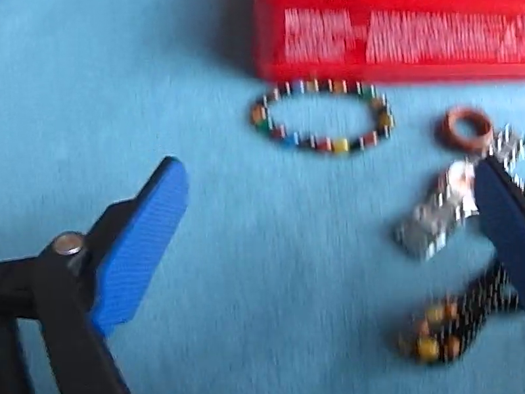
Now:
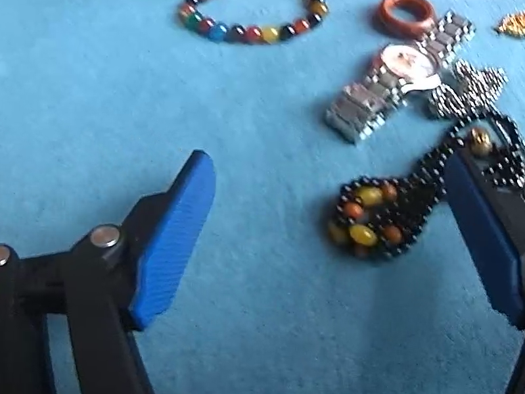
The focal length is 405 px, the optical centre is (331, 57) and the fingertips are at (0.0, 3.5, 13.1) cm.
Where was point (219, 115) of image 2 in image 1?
[295, 227]
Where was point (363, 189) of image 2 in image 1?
[428, 307]
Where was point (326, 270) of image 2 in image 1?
[393, 375]
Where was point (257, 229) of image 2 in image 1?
[332, 337]
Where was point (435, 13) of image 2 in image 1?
[493, 128]
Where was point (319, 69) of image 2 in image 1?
[388, 186]
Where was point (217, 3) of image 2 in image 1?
[287, 107]
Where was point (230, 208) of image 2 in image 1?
[307, 317]
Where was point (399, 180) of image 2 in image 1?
[459, 298]
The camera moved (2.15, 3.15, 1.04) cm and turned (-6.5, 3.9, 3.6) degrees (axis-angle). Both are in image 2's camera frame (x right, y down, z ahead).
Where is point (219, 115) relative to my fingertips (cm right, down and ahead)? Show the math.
Match in image 1: (295, 227)
Lens distortion: too large to triangulate
Depth ≈ 15.1 cm
Right of the camera = (x − centre x) × depth / focal length = (219 − 331) × 15.1 / 405 = -4.2 cm
Down from the camera = (y − centre y) × depth / focal length = (115 − 57) × 15.1 / 405 = 2.2 cm
From the fingertips = (right, down, depth) − fingertips = (-4.2, 2.2, 15.1) − (0.0, 3.5, 13.1) = (-4.2, -1.3, 2.0) cm
Between the fingers? no
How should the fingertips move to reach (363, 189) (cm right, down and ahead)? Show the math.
Match in image 1: (428, 307)
Lens distortion: too large to triangulate
Depth ≈ 12.3 cm
Right of the camera = (x − centre x) × depth / focal length = (363 − 331) × 12.3 / 405 = 1.0 cm
Down from the camera = (y − centre y) × depth / focal length = (189 − 57) × 12.3 / 405 = 4.0 cm
From the fingertips = (right, down, depth) − fingertips = (1.0, 4.0, 12.3) − (0.0, 3.5, 13.1) = (1.0, 0.5, -0.8) cm
Between the fingers? yes
